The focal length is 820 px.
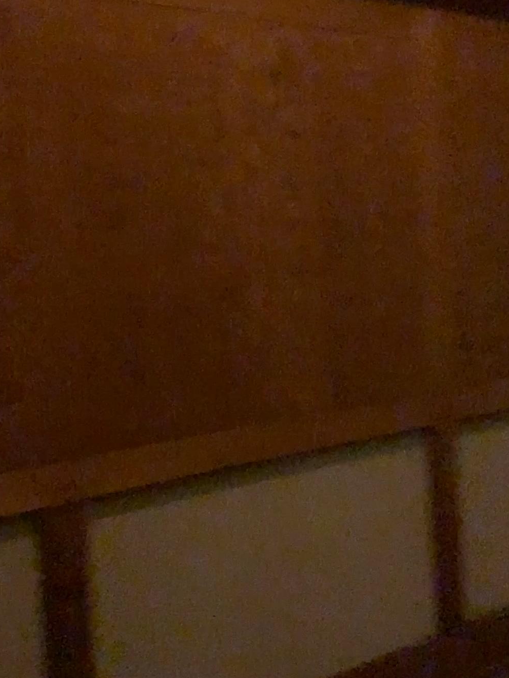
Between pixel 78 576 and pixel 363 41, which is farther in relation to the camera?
pixel 363 41

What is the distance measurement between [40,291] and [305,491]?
40.0 inches

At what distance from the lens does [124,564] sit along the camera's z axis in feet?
6.91

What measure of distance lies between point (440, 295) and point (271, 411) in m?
0.77

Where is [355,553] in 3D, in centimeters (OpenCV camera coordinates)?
(31, 66, 258)

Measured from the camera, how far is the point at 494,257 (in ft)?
9.44

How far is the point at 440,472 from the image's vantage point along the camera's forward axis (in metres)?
2.79

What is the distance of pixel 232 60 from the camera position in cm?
220

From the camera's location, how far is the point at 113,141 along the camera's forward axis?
2.00 metres

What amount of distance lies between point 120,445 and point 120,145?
0.75 metres

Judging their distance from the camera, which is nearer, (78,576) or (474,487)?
(78,576)

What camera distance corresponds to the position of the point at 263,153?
228cm

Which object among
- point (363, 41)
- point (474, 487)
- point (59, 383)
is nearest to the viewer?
point (59, 383)

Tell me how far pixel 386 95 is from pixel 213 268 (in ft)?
2.82

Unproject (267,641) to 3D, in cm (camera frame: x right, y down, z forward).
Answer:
(4, 85, 238)

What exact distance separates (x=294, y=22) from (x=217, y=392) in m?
1.08

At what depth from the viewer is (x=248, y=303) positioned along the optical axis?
226cm

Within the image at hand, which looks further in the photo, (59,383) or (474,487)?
(474,487)

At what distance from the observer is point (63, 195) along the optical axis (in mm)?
1929

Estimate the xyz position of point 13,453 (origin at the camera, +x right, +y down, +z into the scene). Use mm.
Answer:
(-554, 262, 1886)

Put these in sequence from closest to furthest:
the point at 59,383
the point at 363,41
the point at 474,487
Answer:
the point at 59,383, the point at 363,41, the point at 474,487

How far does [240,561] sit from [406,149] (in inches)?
53.6

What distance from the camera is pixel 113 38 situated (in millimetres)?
1985
